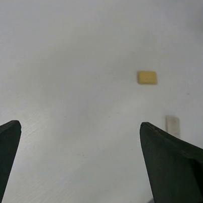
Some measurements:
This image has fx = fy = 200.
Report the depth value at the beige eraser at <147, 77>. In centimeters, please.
About 37.0 cm.
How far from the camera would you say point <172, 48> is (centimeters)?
About 40.7 cm.
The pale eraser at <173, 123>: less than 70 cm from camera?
Yes.
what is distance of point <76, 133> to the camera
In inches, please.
About 13.3 in.
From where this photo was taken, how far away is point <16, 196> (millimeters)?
About 300 mm.
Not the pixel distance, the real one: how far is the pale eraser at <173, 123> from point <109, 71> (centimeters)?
About 14.9 cm.
